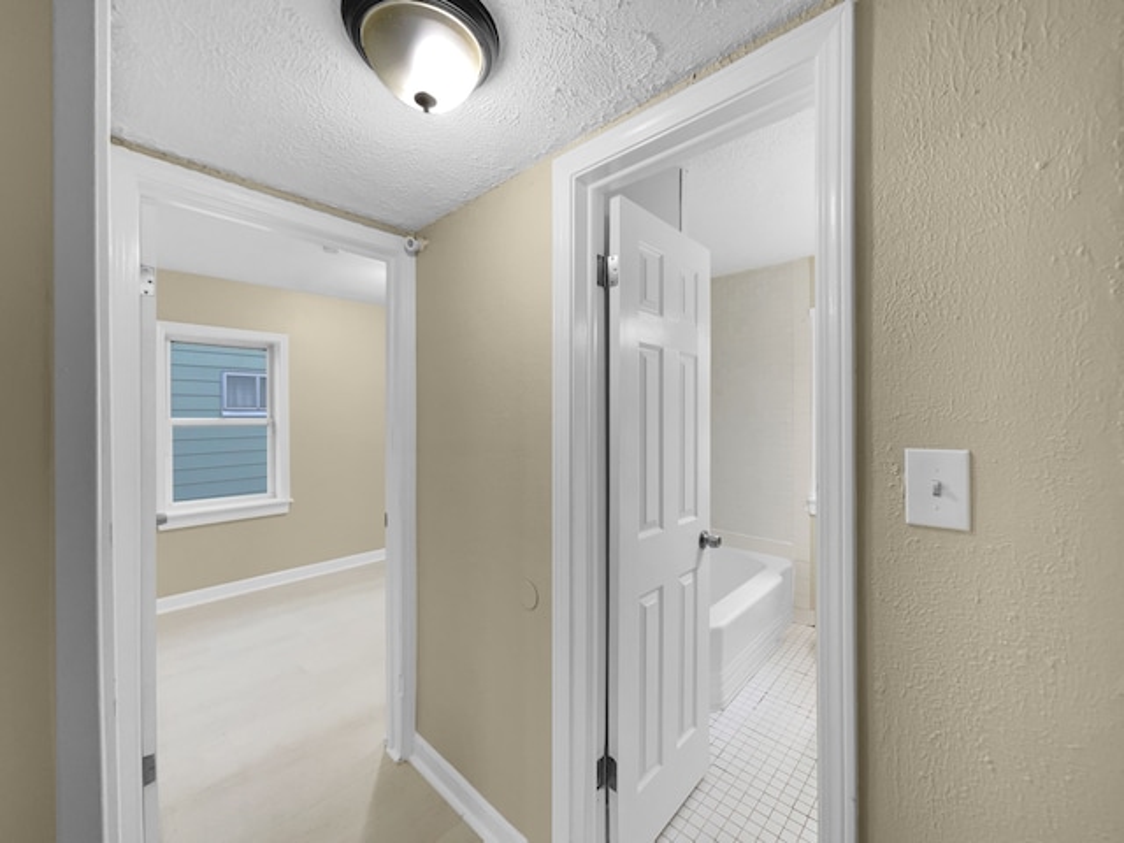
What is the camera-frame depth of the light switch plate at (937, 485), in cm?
75.3
